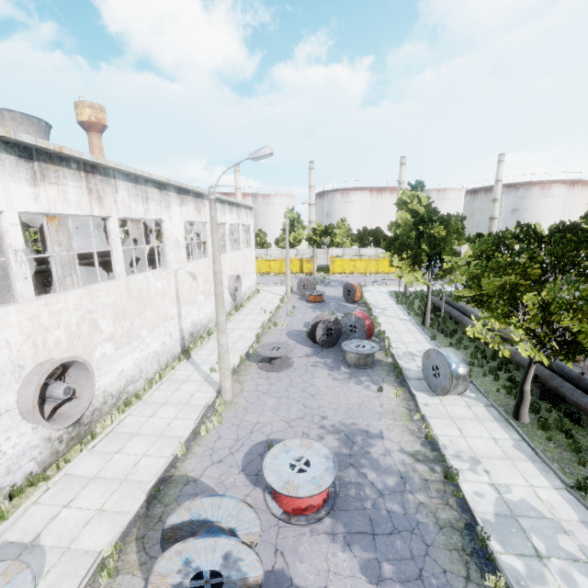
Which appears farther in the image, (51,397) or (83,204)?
(83,204)

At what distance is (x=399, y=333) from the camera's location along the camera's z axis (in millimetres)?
21031

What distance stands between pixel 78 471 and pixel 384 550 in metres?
9.22

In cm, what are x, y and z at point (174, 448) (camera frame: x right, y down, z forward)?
(-417, 538, 1022)

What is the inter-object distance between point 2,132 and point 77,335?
6.35m

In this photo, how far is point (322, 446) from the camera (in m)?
8.98

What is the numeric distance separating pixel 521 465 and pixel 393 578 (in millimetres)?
5842

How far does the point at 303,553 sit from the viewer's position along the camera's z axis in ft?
22.5

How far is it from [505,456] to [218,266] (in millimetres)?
12052

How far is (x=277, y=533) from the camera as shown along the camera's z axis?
7.32 m

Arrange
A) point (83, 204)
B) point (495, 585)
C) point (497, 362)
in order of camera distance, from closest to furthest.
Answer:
point (495, 585) → point (83, 204) → point (497, 362)

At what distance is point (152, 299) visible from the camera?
14.9 metres

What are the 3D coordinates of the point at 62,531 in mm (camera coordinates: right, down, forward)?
(-5858, 6021, 7453)

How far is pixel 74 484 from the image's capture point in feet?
29.0

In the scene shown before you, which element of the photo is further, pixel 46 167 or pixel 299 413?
pixel 299 413

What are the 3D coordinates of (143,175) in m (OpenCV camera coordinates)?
(-6.85, -5.43, 13.41)

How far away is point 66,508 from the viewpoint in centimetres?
807

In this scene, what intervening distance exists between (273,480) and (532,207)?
96.4 meters

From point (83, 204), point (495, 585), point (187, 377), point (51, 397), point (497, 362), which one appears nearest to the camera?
point (495, 585)

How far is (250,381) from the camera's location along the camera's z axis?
48.1 ft

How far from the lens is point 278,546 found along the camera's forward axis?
7020 millimetres

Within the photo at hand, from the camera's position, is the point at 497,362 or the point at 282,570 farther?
the point at 497,362

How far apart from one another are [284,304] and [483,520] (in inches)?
917
